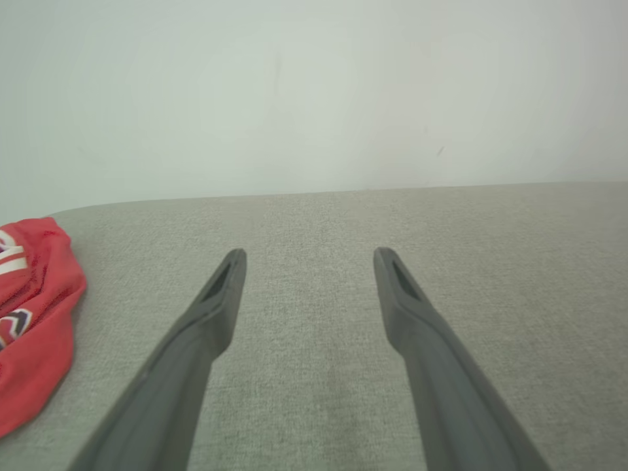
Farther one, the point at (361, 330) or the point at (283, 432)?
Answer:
the point at (361, 330)
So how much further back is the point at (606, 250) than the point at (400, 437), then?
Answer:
12.0 centimeters
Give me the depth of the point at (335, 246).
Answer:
27.0 centimeters
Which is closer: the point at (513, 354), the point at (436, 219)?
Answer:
the point at (513, 354)
